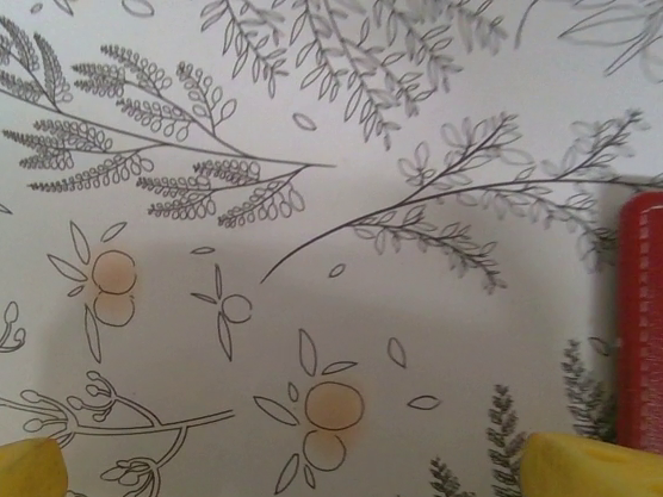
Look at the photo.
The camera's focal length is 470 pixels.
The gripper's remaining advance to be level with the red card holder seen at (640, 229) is 1.8 centimeters.
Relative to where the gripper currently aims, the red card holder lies 6.9 centimeters to the right and 4.2 centimeters up.
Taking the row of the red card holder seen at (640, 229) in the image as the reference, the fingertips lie below it.
